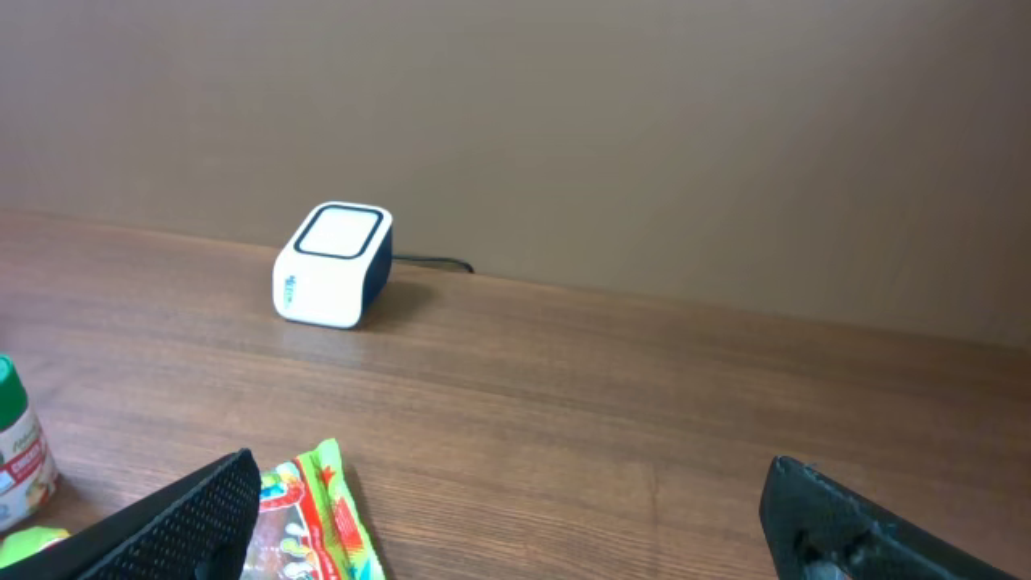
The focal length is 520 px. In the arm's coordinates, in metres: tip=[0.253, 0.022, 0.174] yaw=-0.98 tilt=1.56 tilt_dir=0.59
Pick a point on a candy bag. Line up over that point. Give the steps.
Candy bag: at (310, 540)
Where the gripper would land: below the picture
Offset right in the picture ≈ -0.086 m
Offset up in the picture ≈ 0.108 m
Picture right, in the arm's axes = (cos(yaw), sin(yaw)) = (cos(-0.98), sin(-0.98)) = (0.557, -0.830)
Picture up, in the arm's axes = (-sin(yaw), cos(yaw)) = (0.830, 0.557)
Move = offset right · picture right + offset up · picture up = -0.086 · (0.557, -0.830) + 0.108 · (0.830, 0.557) = (0.042, 0.132) m
New position = tip + move = (0.253, 0.022) + (0.042, 0.132) = (0.295, 0.154) m
Distance to move = √(0.042² + 0.132²) = 0.139 m
Lined up before the move (within 0.02 m)? 0.139 ≥ 0.02, so no
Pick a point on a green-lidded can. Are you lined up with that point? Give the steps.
Green-lidded can: at (26, 490)
Where the gripper would land: below the picture
Offset right in the picture ≈ -0.254 m
Offset up in the picture ≈ 0.139 m
Picture right, in the arm's axes = (cos(yaw), sin(yaw)) = (cos(-0.98), sin(-0.98)) = (0.557, -0.830)
Picture up, in the arm's axes = (-sin(yaw), cos(yaw)) = (0.830, 0.557)
Move = offset right · picture right + offset up · picture up = -0.254 · (0.557, -0.830) + 0.139 · (0.830, 0.557) = (-0.026, 0.288) m
New position = tip + move = (0.253, 0.022) + (-0.026, 0.288) = (0.227, 0.310) m
Distance to move = √((-0.026)² + 0.288²) = 0.289 m
Lined up (within 0.02 m)? 0.289 ≥ 0.02, so no
